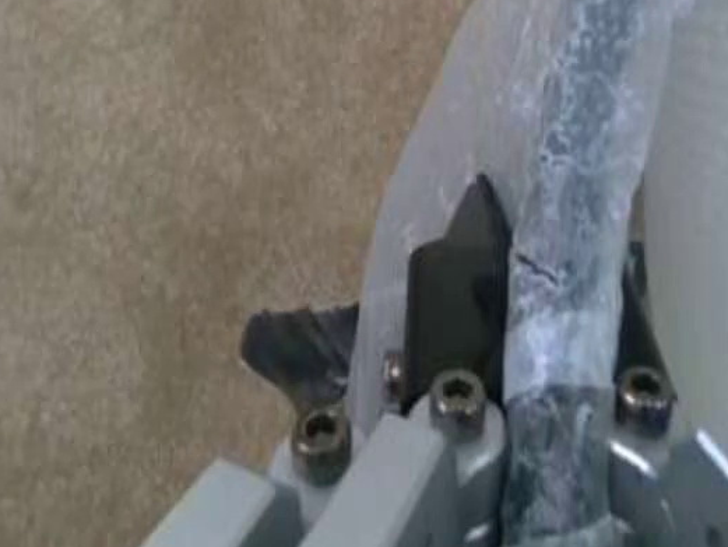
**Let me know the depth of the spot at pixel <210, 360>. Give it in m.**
0.392

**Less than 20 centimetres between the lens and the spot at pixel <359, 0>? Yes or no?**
no

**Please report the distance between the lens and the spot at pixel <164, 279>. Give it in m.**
0.409

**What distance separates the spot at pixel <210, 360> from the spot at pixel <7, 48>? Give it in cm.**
22.2

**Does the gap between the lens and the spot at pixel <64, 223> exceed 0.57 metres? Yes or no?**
no

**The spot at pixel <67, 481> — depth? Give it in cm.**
36.3

